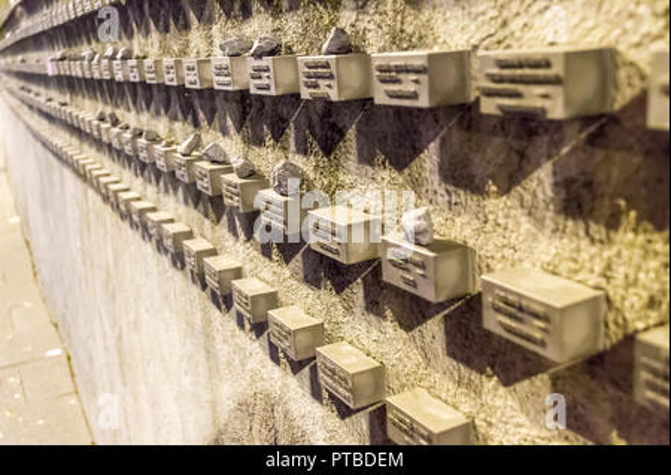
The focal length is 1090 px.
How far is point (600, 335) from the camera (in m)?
0.87
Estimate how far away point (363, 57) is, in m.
1.08
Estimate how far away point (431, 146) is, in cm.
101.9
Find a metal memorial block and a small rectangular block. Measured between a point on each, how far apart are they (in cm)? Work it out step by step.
Metal memorial block: pixel (547, 82), depth: about 83.3 cm
Small rectangular block: pixel (545, 313), depth: about 86.2 cm
Gap in the image plane: about 17.9 cm
Depth gap = 86.2 - 83.3 = 2.9 cm
Distance = sqrt(gap in the image plane^2 + depth gap^2) = sqrt(17.9^2 + 2.9^2) = 18.1 cm
